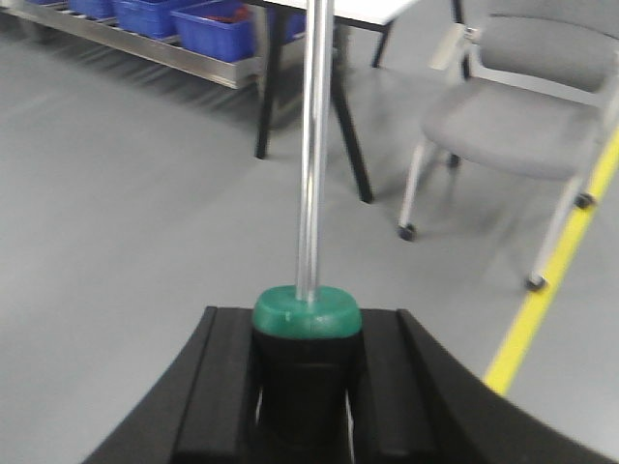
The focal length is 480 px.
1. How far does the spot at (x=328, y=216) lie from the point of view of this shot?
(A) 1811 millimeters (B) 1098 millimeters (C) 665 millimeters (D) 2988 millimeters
A
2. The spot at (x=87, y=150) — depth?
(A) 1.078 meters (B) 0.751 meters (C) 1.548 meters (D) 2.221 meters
D
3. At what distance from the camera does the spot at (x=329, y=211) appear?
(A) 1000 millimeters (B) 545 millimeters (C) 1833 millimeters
C
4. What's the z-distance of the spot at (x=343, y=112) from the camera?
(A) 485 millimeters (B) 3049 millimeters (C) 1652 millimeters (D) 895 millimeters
C
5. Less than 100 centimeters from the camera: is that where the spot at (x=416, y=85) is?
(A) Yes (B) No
B
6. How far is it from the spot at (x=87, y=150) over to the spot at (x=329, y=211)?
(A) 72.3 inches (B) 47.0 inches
B
